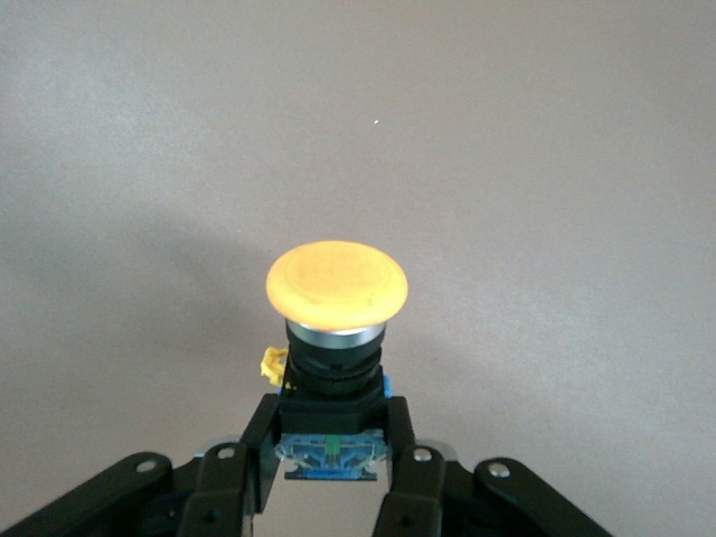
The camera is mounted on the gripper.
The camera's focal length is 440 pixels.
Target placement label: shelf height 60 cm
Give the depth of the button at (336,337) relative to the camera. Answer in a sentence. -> Judging by eye, the button at (336,337) is 11.3 cm from the camera.
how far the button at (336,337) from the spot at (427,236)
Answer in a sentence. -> The distance of the button at (336,337) from the spot at (427,236) is about 17.2 cm.
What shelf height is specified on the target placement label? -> The specified shelf height is 60 cm.
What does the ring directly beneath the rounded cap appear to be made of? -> Silver-coloured metal
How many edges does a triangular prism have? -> Nine edges
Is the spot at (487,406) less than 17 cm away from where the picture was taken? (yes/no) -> No.
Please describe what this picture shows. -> A black gripper is positioned around a push button with a glowing yellow-orange domed cap, set against a plain grey surface.
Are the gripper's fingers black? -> Yes, they are black.
